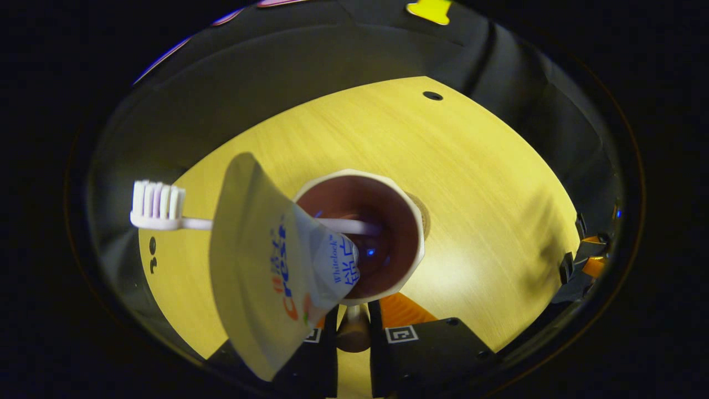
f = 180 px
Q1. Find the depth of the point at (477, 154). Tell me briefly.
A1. Roughly 27.0 centimetres.

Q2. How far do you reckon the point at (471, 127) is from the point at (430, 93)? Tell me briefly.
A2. My estimate is 16.0 centimetres.

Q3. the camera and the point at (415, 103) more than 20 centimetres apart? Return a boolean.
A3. True

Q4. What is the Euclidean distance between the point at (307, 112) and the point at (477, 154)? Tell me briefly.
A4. 35.7 centimetres

